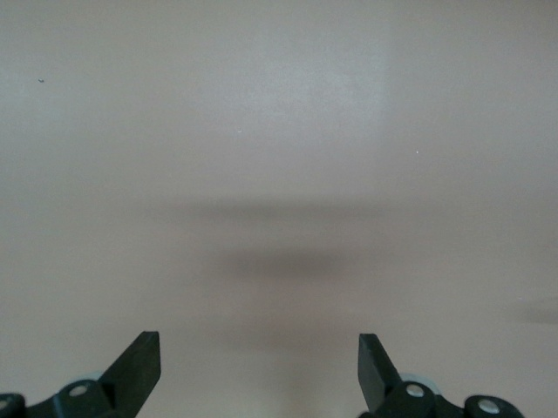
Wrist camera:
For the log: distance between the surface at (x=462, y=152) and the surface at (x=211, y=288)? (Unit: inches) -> Straight line: 18.3 inches.
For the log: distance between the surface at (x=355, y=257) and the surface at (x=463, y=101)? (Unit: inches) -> Straight line: 11.5 inches.
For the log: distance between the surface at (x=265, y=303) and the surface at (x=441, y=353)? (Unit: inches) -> Straight line: 12.8 inches.
